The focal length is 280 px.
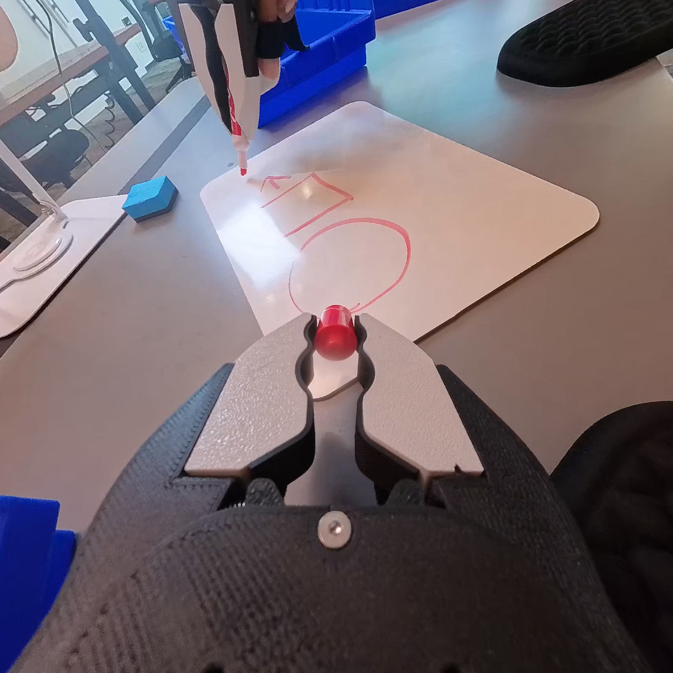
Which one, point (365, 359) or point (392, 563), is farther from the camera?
point (365, 359)

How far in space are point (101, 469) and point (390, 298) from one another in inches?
8.51

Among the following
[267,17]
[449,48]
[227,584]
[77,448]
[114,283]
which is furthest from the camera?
[449,48]

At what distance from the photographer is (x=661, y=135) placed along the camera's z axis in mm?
200

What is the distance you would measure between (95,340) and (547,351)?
337 millimetres

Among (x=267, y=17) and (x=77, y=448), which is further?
(x=267, y=17)

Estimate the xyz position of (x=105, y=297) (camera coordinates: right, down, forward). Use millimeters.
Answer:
(-228, -39, 279)

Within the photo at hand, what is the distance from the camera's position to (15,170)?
1.092 ft

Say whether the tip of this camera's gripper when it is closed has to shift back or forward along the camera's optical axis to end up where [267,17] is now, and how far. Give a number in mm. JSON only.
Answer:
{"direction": "forward", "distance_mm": 80}

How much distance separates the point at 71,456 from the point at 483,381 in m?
0.266

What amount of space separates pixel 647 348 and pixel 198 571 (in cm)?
19.6

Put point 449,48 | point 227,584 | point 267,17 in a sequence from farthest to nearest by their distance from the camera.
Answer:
point 449,48 → point 267,17 → point 227,584

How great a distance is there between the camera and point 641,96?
22.5 cm

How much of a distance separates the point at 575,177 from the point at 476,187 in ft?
0.208

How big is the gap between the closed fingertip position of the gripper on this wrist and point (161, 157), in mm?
480

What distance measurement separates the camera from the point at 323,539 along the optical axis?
5.0 centimetres

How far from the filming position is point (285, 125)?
1.233 feet

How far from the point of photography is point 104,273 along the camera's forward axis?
302mm

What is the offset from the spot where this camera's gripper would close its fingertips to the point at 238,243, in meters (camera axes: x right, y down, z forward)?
(-0.092, -0.079, 0.122)

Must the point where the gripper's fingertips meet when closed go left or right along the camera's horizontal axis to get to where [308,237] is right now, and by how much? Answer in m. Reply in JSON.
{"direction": "left", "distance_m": 0.024}

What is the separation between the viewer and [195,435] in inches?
2.78

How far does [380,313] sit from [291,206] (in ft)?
0.525

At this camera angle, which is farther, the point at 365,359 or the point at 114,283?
the point at 114,283

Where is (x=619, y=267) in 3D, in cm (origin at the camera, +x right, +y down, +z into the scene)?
(16.0, -3.9, 16.0)

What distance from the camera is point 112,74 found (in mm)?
1525

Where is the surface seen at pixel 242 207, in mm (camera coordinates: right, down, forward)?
(-99, -136, 297)

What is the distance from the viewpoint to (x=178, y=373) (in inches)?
8.06
